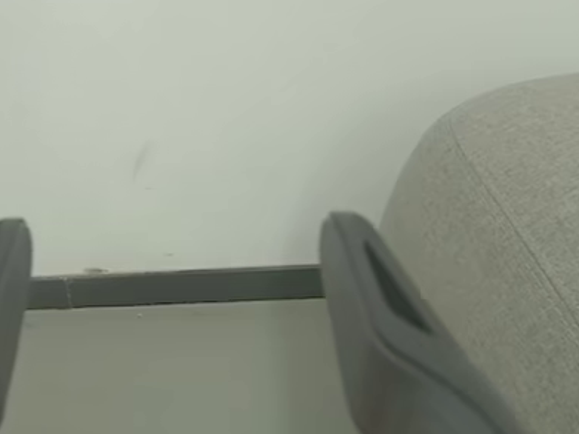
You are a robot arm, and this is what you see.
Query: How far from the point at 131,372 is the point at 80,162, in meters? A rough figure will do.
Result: ~0.23 meters.
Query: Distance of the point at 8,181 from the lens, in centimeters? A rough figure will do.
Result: ~76 centimeters.
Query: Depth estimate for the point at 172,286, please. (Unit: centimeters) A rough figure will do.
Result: ~85 centimeters.
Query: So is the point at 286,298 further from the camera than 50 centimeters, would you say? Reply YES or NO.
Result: YES.
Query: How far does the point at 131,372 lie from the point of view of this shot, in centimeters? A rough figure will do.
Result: ~78 centimeters.
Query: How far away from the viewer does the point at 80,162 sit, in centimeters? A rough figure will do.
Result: ~76 centimeters.
